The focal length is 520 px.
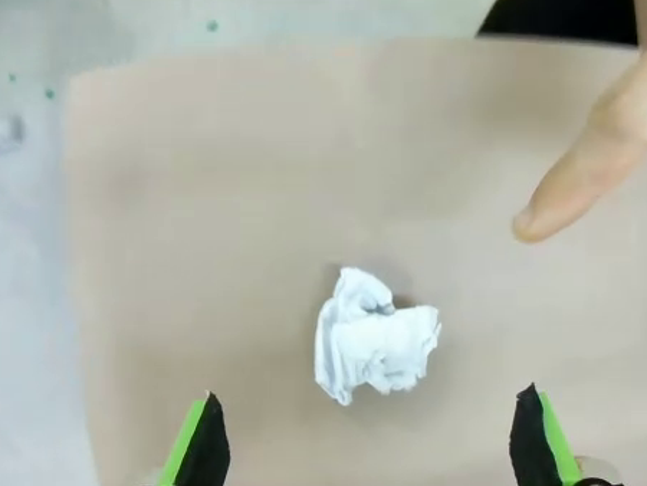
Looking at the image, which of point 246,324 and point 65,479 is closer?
point 246,324

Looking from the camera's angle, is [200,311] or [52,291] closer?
[200,311]

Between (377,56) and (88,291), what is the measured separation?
17.6cm

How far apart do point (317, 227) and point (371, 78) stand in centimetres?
7.4

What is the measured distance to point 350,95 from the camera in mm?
235

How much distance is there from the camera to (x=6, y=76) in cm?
111.8

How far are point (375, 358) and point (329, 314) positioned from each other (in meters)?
0.03

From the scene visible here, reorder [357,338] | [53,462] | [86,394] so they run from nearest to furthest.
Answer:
[357,338] → [86,394] → [53,462]

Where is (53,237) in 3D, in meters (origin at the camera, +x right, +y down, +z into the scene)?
(-0.626, -0.018, 1.106)

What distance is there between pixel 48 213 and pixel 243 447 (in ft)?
3.54

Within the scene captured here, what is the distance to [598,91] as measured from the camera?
0.23m

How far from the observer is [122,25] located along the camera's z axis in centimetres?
112.5

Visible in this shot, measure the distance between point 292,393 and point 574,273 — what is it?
14.7 centimetres

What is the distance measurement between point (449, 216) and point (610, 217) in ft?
0.28

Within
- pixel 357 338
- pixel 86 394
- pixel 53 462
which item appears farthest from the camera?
pixel 53 462

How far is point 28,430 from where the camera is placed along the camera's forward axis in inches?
43.38

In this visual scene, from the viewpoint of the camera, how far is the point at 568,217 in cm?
14.4

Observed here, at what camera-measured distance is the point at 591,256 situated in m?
0.23

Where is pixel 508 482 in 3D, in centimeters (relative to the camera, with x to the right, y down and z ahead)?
(9.3, 12.0, 23.2)

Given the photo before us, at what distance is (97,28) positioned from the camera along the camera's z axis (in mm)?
1124

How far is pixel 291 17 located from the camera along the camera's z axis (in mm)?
1130

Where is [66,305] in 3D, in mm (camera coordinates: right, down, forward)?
(-594, 138, 1103)

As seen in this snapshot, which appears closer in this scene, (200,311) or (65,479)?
(200,311)
